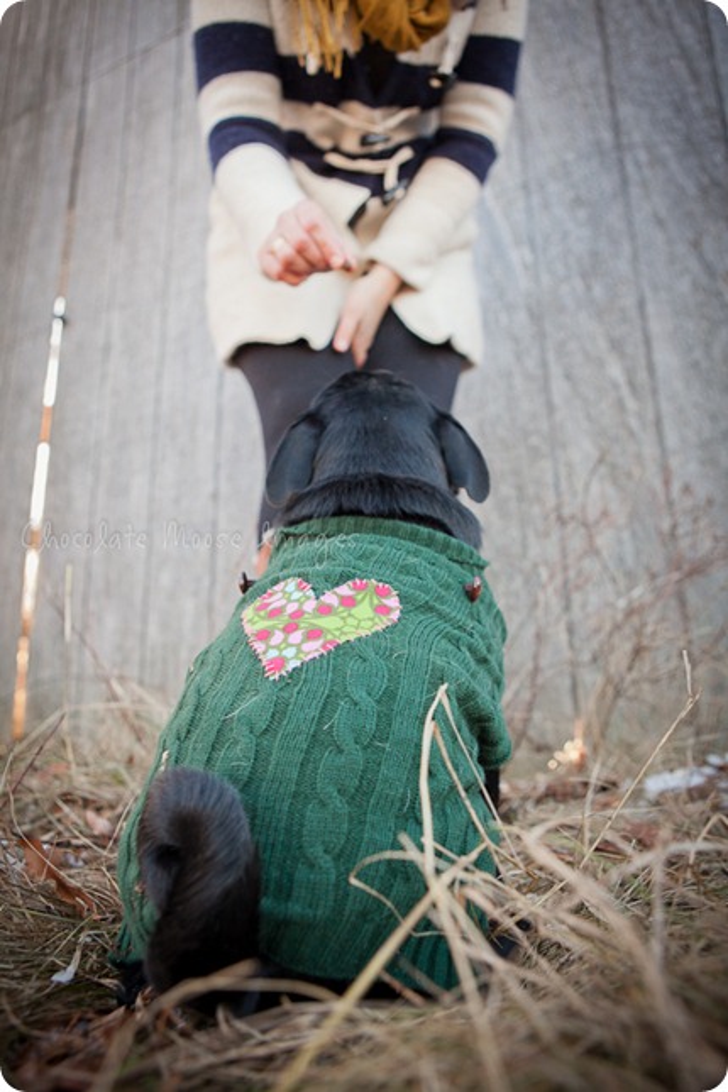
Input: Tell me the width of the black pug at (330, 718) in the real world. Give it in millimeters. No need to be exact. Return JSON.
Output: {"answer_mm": 203}
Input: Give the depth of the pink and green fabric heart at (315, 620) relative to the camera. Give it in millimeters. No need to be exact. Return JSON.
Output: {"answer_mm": 653}
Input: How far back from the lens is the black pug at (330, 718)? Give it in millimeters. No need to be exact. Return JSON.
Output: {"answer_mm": 603}
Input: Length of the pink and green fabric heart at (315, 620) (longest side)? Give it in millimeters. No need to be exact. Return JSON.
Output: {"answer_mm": 105}
